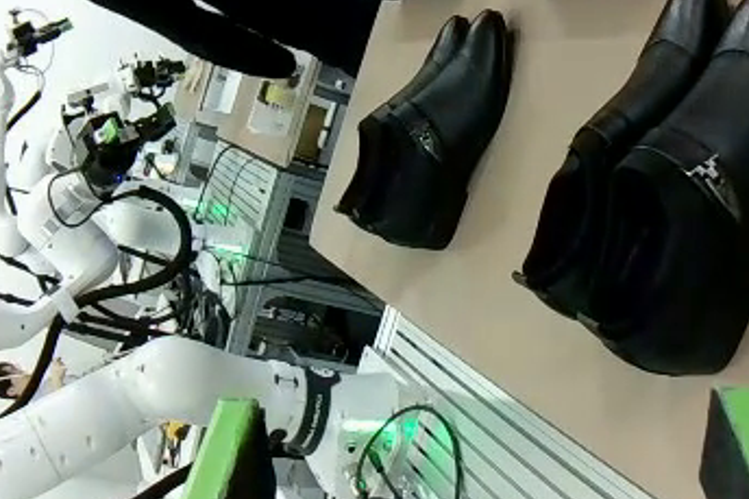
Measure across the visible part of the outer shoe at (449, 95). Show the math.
Real size ≈ 26.8 cm
Edges: (390, 241), (484, 11)
Apparent size = √((484 − 390)² + (241 − 11)²) = 248 px
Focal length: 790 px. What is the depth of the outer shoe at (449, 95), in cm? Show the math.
Depth = focal length × real size ÷ apparent size = 790 × 26.8 ÷ 248 = 85.4 cm
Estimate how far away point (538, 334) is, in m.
0.671
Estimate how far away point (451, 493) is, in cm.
95.4
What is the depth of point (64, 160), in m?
1.092
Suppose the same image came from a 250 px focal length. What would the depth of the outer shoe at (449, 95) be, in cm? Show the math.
Depth = focal length × real size ÷ apparent size = 250 × 26.8 ÷ 248 = 27.0 cm
